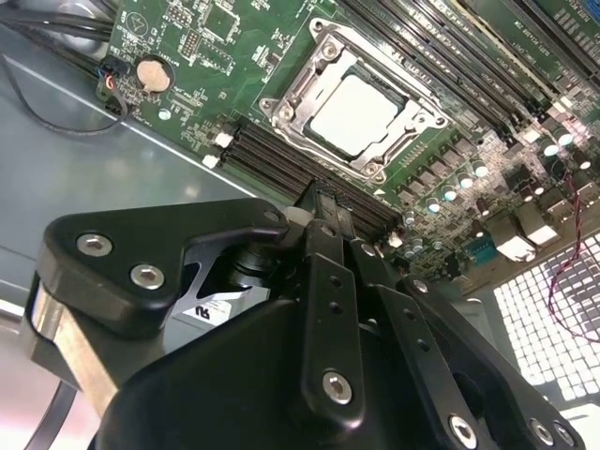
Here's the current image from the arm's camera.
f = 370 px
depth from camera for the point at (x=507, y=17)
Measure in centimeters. Around 19.0 cm.
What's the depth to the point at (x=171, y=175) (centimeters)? Around 24.6 cm.
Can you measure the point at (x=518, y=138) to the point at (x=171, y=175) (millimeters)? Around 219 mm.
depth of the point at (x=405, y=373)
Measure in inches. Around 3.0 in.
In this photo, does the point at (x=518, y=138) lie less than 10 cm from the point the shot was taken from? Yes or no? No.
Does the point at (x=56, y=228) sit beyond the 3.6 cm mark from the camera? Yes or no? Yes.
